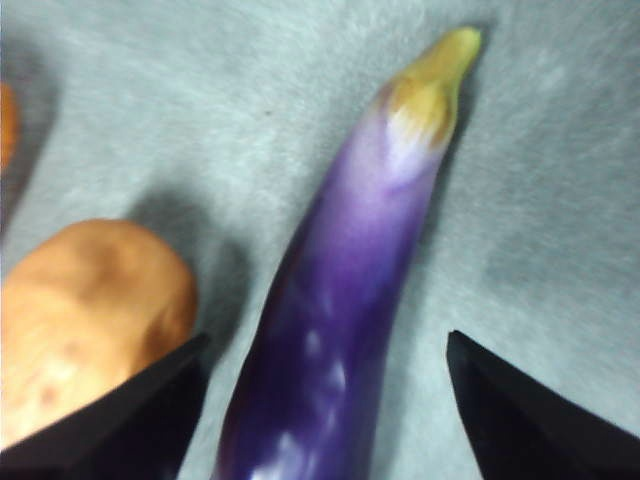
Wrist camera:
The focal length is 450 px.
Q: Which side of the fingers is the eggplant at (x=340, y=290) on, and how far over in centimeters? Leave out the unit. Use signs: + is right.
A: 0.2
